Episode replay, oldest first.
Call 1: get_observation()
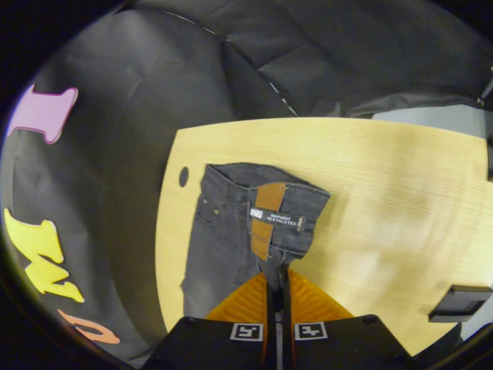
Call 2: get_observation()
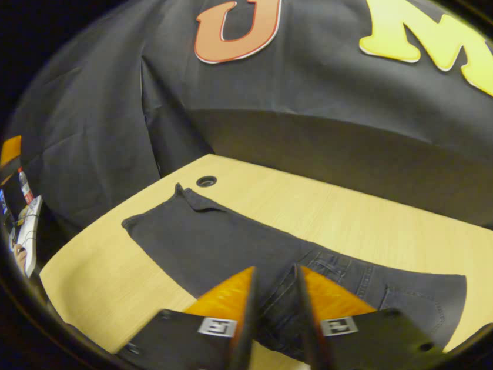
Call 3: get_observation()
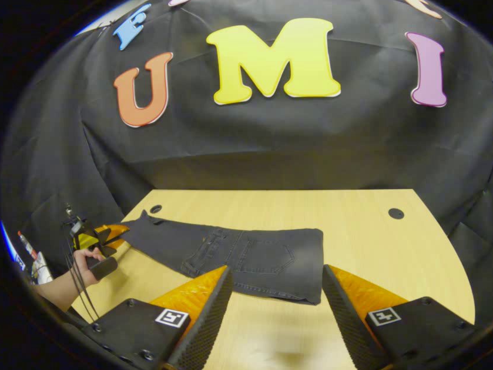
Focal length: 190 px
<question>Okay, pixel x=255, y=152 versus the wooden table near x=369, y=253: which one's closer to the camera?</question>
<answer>The wooden table near x=369, y=253</answer>
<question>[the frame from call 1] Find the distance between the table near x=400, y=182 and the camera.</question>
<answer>157 millimetres</answer>
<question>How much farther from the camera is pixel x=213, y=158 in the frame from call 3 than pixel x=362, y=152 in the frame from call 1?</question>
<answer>422 millimetres</answer>
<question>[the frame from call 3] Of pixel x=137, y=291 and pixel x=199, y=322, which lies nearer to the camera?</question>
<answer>Pixel x=199, y=322</answer>
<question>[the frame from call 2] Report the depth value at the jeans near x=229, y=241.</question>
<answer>283 millimetres</answer>
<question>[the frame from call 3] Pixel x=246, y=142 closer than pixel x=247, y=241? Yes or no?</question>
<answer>No</answer>
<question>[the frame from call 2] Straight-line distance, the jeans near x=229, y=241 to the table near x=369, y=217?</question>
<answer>274 millimetres</answer>
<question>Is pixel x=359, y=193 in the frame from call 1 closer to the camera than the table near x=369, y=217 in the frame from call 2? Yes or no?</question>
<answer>Yes</answer>
